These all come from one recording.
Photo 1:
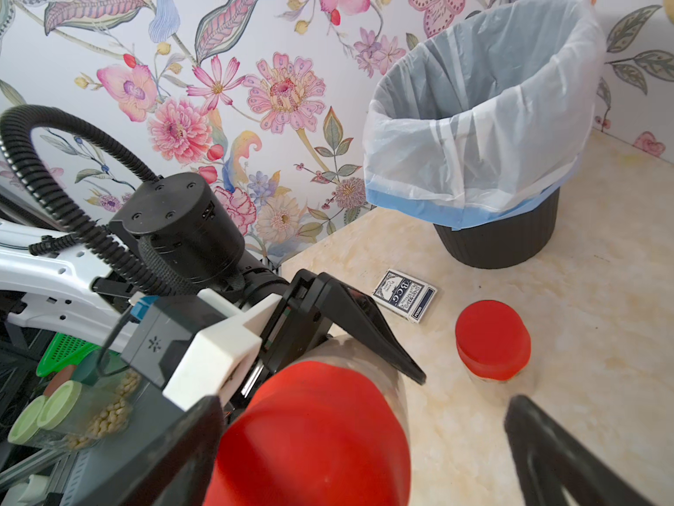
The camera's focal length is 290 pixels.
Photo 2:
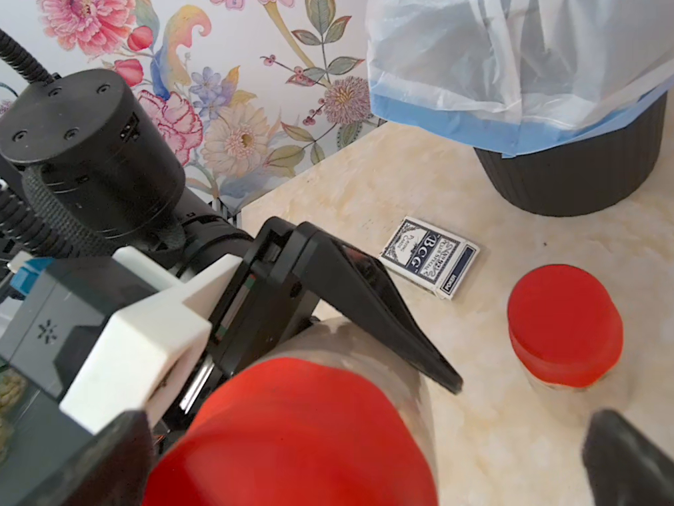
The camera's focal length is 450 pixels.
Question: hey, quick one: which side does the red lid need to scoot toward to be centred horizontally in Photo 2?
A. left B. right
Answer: A.

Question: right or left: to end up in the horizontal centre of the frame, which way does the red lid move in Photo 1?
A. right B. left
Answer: B.

